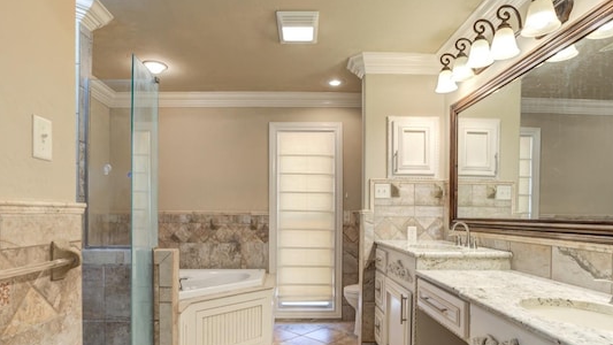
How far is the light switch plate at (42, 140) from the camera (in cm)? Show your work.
Opposite edges: (42, 117), (42, 160)
Real size ≈ 12.4 cm
Apparent size = 160 - 117 = 43 px
Focal length ≈ 340 px
Distance = focal length * real size / apparent size = 340 * 12.4 / 43 = 98.0 cm
